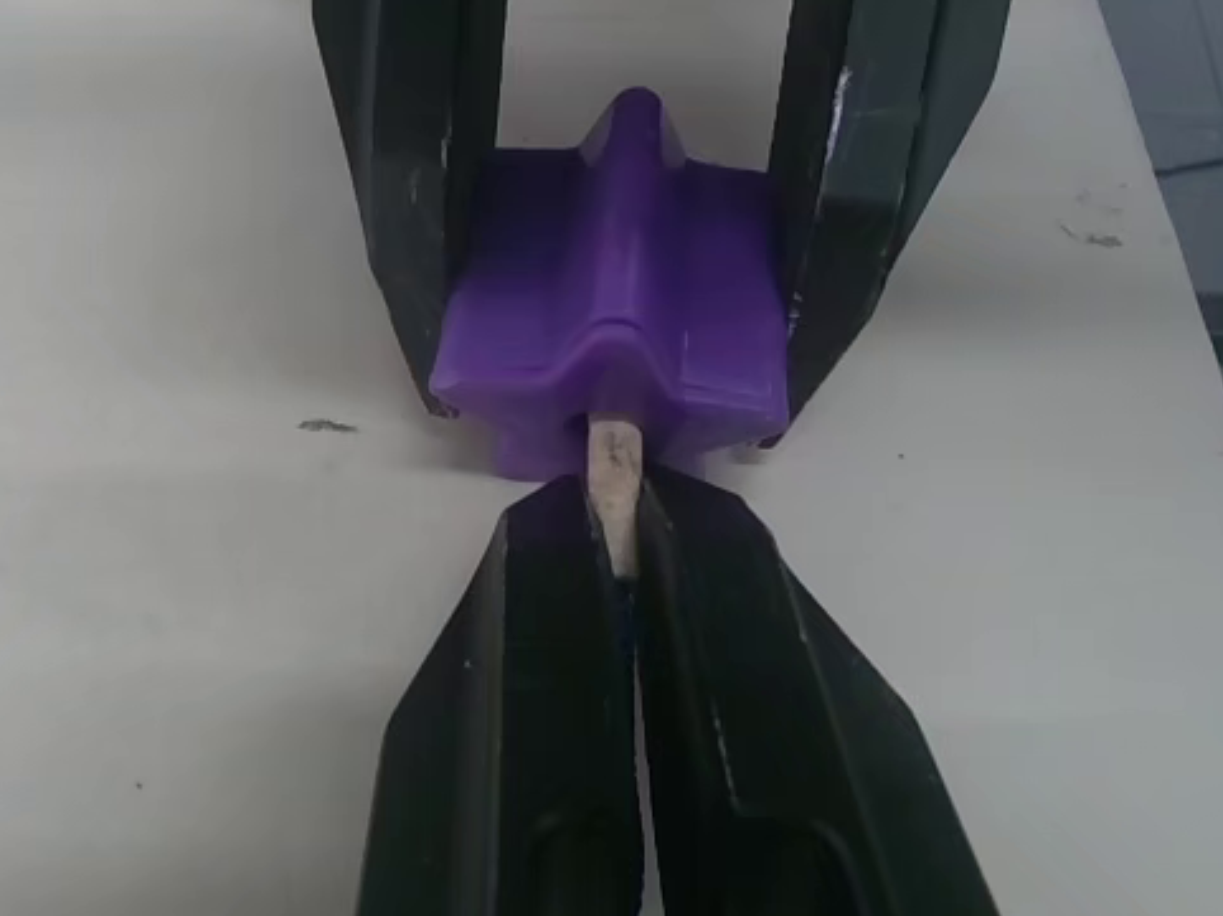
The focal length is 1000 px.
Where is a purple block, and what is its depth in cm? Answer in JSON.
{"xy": [620, 300], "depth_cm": 8.6}
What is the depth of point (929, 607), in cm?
10.2
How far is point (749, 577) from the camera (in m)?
0.074
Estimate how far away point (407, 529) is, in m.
0.106
